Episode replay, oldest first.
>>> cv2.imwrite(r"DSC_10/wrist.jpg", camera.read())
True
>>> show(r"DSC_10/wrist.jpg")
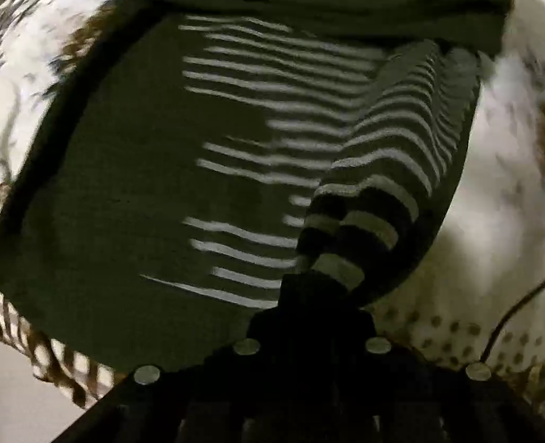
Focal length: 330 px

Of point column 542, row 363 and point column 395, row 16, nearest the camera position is point column 542, row 363.
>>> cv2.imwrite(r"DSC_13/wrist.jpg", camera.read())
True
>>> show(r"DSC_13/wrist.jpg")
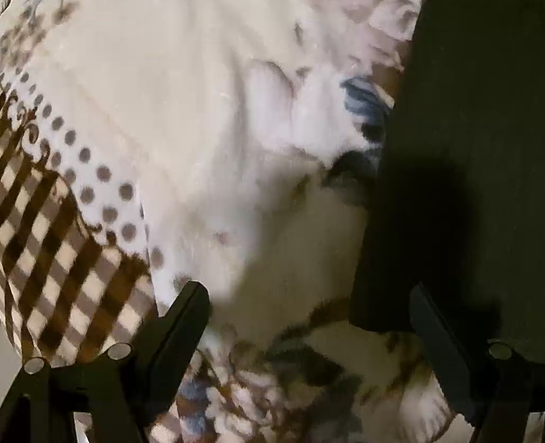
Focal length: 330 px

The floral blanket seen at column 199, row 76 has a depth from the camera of 17.8 centimeters.
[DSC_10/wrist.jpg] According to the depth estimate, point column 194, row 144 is 24.9 centimeters from the camera.
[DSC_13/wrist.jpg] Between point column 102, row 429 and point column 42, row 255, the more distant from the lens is point column 42, row 255.
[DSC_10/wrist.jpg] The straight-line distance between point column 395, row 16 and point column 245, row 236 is 24.8 centimeters.
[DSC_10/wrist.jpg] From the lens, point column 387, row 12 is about 24.9 centimeters away.
